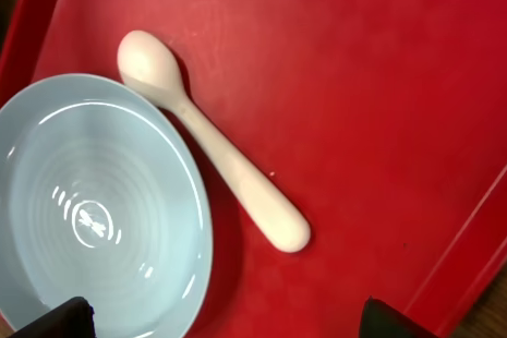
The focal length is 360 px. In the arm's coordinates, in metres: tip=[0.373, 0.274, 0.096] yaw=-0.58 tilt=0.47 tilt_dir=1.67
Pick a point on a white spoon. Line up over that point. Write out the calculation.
White spoon: at (149, 72)
Going straight down, the gripper lands at: (281, 240)
Error right in the picture ~ -0.076 m
Error up in the picture ~ 0.092 m
Picture right, in the arm's axes = (cos(yaw), sin(yaw)) = (cos(-0.58), sin(-0.58)) = (0.836, -0.548)
Picture up, in the arm's axes = (-sin(yaw), cos(yaw)) = (0.548, 0.836)
Move = error right * picture right + error up * picture up = -0.076 * (0.836, -0.548) + 0.092 * (0.548, 0.836) = (-0.013, 0.119) m
Target = tip + move = (0.373, 0.274) + (-0.013, 0.119) = (0.360, 0.393) m
Length of the move = sqrt((-0.013)**2 + 0.119**2) = 0.120 m
Lined up already (within 0.02 m)? 0.120 >= 0.02, so no
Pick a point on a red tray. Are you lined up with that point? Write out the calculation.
Red tray: at (393, 95)
Going straight down, the gripper lands at: (281, 240)
Error right in the picture ~ 0.052 m
Error up in the picture ~ 0.072 m
Picture right, in the arm's axes = (cos(yaw), sin(yaw)) = (cos(-0.58), sin(-0.58)) = (0.836, -0.548)
Picture up, in the arm's axes = (-sin(yaw), cos(yaw)) = (0.548, 0.836)
Move = error right * picture right + error up * picture up = 0.052 * (0.836, -0.548) + 0.072 * (0.548, 0.836) = (0.083, 0.032) m
Target = tip + move = (0.373, 0.274) + (0.083, 0.032) = (0.456, 0.306) m
Length of the move = sqrt(0.083**2 + 0.032**2) = 0.089 m
Lined up (within 0.02 m)? 0.089 >= 0.02, so no
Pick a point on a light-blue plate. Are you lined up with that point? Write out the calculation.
Light-blue plate: at (89, 207)
Going straight down, the gripper lands at: (281, 240)
Error right in the picture ~ -0.129 m
Error up in the picture ~ 0.010 m
Picture right, in the arm's axes = (cos(yaw), sin(yaw)) = (cos(-0.58), sin(-0.58)) = (0.836, -0.548)
Picture up, in the arm's axes = (-sin(yaw), cos(yaw)) = (0.548, 0.836)
Move = error right * picture right + error up * picture up = -0.129 * (0.836, -0.548) + 0.010 * (0.548, 0.836) = (-0.102, 0.079) m
Target = tip + move = (0.373, 0.274) + (-0.102, 0.079) = (0.271, 0.353) m
Length of the move = sqrt((-0.102)**2 + 0.079**2) = 0.129 m
Lined up (within 0.02 m)? 0.129 >= 0.02, so no
